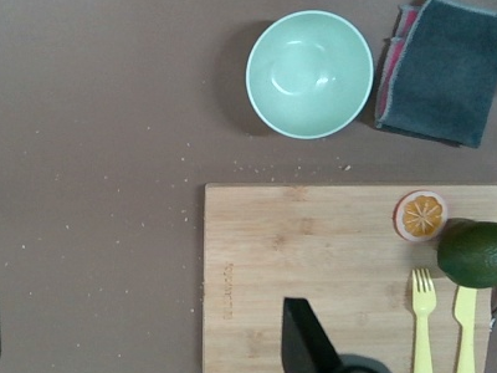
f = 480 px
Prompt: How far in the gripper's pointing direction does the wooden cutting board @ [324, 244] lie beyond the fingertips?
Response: 34.6 cm

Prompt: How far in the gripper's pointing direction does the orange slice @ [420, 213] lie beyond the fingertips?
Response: 34.1 cm

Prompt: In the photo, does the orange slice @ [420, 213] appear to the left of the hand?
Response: No

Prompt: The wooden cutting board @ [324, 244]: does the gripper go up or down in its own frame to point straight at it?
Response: Down

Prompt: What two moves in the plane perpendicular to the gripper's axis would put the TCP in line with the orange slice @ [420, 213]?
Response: Right: 27.5 cm; down: 6.6 cm

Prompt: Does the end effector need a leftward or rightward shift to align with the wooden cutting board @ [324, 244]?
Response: Right

